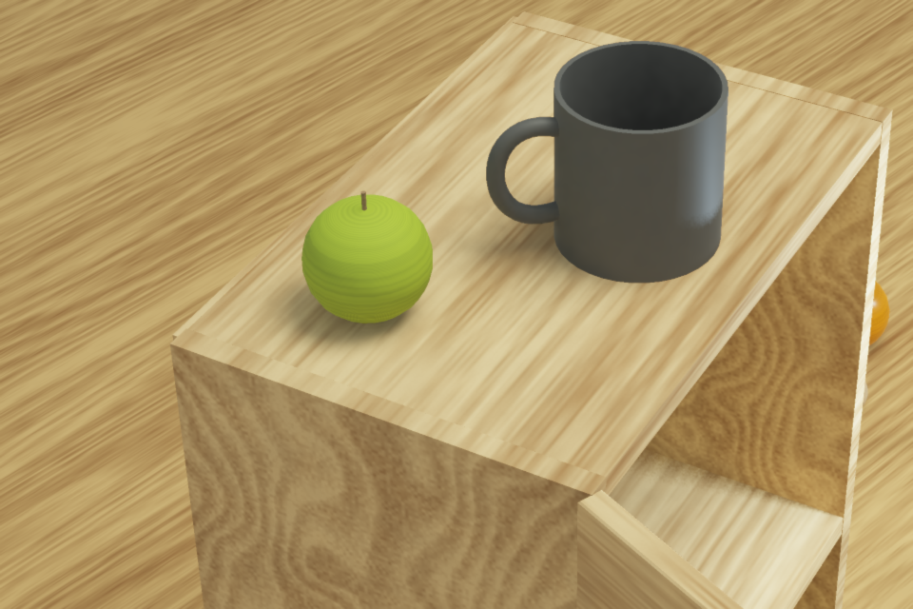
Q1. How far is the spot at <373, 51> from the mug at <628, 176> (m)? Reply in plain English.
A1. Looks like 1.43 m.

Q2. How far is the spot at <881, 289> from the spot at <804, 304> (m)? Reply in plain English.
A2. Looks like 0.71 m.

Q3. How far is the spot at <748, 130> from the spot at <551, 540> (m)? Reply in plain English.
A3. Looks like 0.31 m.

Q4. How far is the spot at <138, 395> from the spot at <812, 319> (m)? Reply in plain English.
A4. Looks like 0.85 m.

